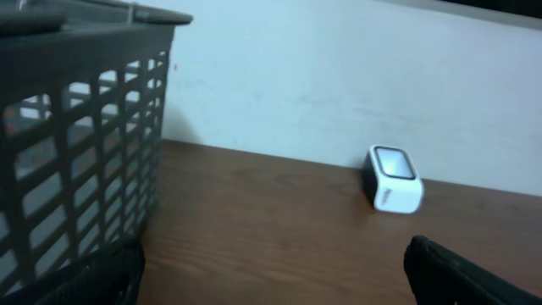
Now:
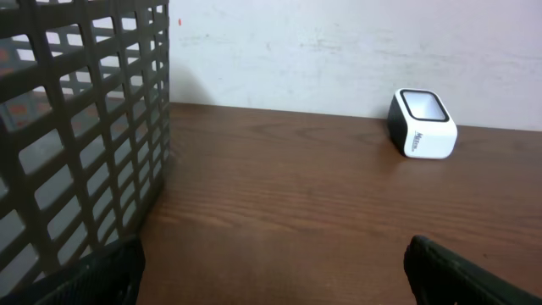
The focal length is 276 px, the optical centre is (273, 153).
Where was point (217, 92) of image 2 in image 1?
[204, 133]
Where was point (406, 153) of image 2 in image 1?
[377, 207]
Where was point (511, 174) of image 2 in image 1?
[469, 232]
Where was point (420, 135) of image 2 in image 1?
[389, 190]
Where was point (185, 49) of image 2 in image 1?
[178, 92]
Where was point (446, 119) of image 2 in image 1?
[413, 178]
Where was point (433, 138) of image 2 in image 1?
[401, 194]
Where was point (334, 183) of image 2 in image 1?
[308, 234]
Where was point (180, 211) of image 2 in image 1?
[160, 256]
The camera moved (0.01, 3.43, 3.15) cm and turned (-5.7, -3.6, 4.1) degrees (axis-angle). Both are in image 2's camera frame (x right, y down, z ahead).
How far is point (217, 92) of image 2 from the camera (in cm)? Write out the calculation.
In image 1: (204, 133)
Lens distortion: small
With the camera's turn undone = (204, 133) rotated by (5.7, 3.6, -4.1) degrees = (219, 110)
Disparity in y = 110 − 92 = 18 px
Pixels from centre = 110 − 153 = -43 px
Depth = (focal length × move down − pixels from centre × move ahead) / disparity = (276 × 3.43 − (-43) × 3.15) / 18 = (946.68 − (-135.45)) / 18 = 1082.13 / 18 = 60.1 cm
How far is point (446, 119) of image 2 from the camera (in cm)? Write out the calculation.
In image 1: (413, 178)
Lens distortion: small
With the camera's turn undone = (413, 178) rotated by (5.7, 3.6, -4.1) degrees = (436, 140)
Disparity in y = 140 − 119 = 21 px
Pixels from centre = 140 − 153 = -13 px
Depth = (focal length × move down − pixels from centre × move ahead) / disparity = (276 × 3.43 − (-13) × 3.15) / 21 = (946.68 − (-40.95)) / 21 = 987.63 / 21 = 47.0 cm
